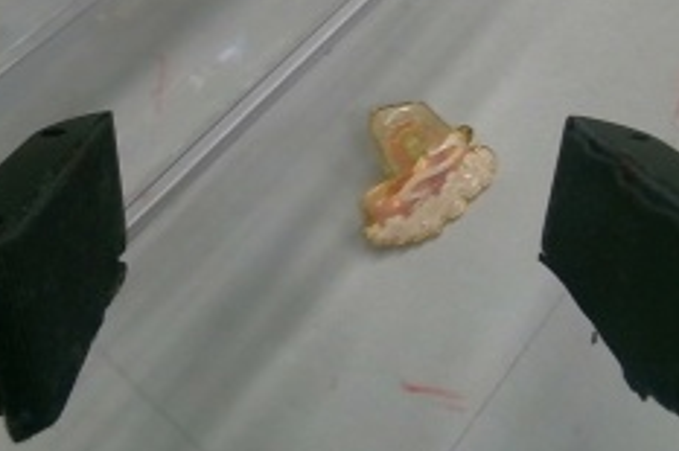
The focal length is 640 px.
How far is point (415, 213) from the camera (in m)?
0.15
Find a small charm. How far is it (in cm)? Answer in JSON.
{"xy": [438, 167], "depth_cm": 14.9}
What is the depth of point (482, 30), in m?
0.17
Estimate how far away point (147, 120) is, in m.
0.16
